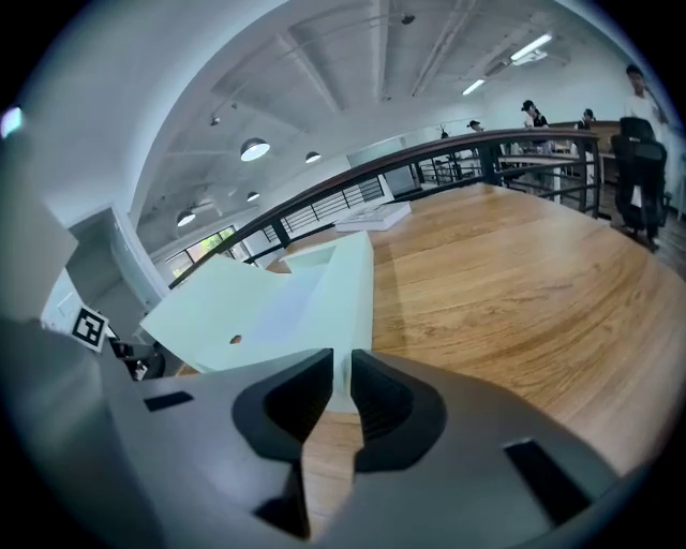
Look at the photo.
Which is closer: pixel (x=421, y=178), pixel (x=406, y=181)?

Pixel (x=421, y=178)

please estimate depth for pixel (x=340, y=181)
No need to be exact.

78 centimeters

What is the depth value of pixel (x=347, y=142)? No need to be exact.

509 centimeters

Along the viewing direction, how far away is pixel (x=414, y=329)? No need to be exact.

17 centimeters

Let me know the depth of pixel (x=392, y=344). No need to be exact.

16 centimeters

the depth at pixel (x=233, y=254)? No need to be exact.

595 centimeters

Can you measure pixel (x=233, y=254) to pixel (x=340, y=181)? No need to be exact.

692 centimeters

